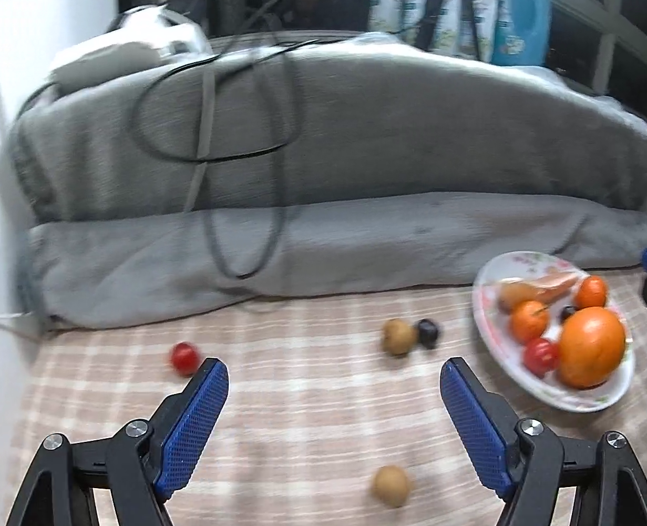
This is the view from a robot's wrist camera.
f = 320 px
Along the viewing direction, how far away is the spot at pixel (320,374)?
232 millimeters
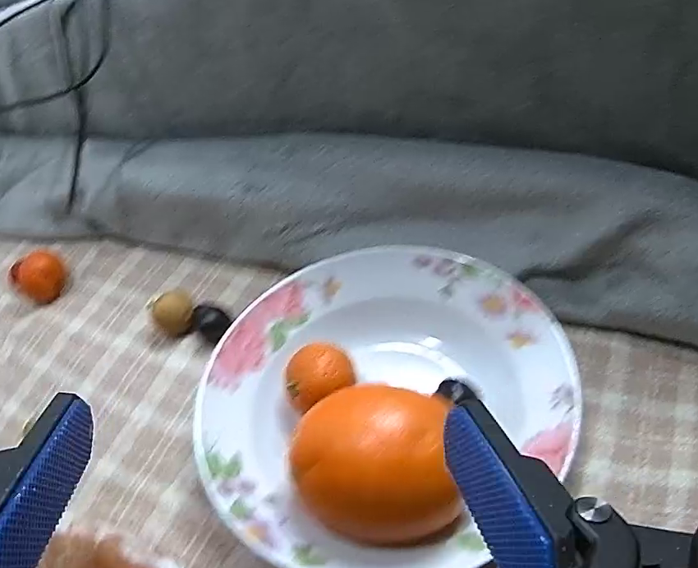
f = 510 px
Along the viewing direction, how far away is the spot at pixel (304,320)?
276 millimeters
